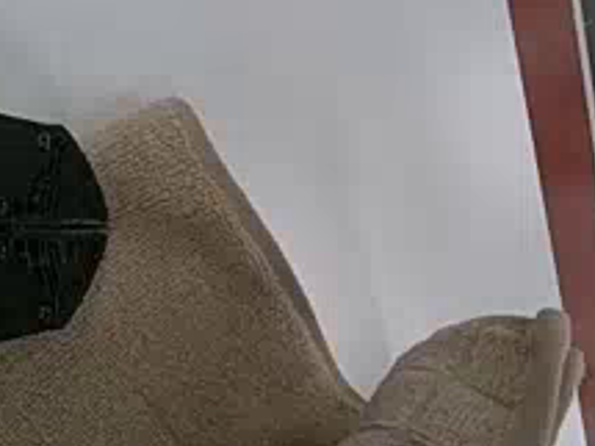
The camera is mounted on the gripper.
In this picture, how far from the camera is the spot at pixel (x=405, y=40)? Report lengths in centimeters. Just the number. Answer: 34.5
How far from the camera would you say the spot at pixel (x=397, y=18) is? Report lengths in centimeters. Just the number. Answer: 33.9
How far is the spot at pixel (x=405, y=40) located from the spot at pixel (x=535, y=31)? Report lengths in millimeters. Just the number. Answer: 2295
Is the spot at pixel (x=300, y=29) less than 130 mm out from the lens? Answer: No.
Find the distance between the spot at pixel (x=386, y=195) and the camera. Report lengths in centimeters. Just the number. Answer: 33.6
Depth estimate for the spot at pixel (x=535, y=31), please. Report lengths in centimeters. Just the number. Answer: 236.1
